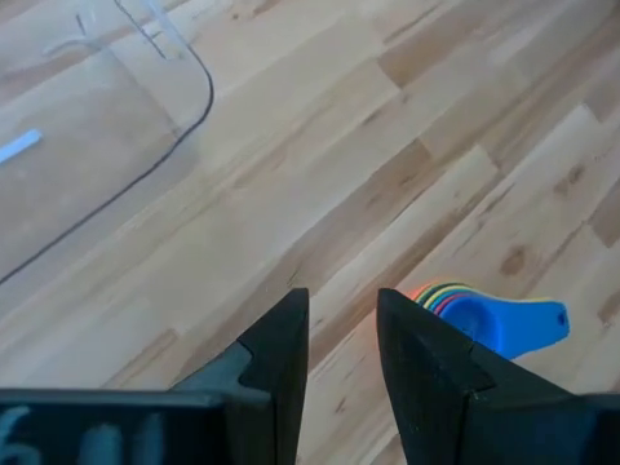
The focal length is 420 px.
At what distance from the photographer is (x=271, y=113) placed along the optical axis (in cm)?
37.0

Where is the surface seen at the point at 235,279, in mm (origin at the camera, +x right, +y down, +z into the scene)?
(-60, 38, 336)

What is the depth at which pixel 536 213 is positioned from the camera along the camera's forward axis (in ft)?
1.378

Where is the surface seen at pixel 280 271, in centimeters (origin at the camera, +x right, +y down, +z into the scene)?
(-2.4, 3.3, 34.7)

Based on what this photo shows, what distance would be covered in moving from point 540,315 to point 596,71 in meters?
0.329

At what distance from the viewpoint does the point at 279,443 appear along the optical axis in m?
0.065

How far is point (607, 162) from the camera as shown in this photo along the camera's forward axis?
456mm

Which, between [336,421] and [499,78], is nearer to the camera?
[336,421]

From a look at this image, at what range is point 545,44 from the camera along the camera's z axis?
46.4 centimetres

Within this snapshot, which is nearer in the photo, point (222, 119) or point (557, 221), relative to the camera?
point (222, 119)

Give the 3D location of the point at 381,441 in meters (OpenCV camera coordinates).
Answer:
(0.059, 0.172, 0.341)

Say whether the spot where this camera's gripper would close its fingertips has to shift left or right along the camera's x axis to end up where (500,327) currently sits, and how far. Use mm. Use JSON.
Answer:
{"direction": "right", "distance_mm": 129}

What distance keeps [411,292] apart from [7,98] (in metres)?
0.362

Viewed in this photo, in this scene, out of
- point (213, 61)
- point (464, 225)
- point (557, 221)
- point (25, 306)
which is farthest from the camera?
point (557, 221)

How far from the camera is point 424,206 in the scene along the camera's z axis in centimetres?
39.0

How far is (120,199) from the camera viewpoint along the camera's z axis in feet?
1.070

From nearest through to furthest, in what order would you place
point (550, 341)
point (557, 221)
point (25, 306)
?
point (25, 306) → point (550, 341) → point (557, 221)

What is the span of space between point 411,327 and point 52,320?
11.94 inches

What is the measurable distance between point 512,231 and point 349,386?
22.0 cm

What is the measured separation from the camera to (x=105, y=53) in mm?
344

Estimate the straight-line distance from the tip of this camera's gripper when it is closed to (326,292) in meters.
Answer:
0.245

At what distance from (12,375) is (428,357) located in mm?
323

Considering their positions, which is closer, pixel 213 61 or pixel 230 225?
pixel 230 225

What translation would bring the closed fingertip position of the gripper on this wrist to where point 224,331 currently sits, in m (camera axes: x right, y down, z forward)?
(-0.077, 0.057, 0.218)

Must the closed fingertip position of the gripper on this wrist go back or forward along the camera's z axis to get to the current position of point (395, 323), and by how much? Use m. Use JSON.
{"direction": "back", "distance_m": 0.022}

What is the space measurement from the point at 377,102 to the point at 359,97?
0.018 metres

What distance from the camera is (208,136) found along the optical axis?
1.156 feet
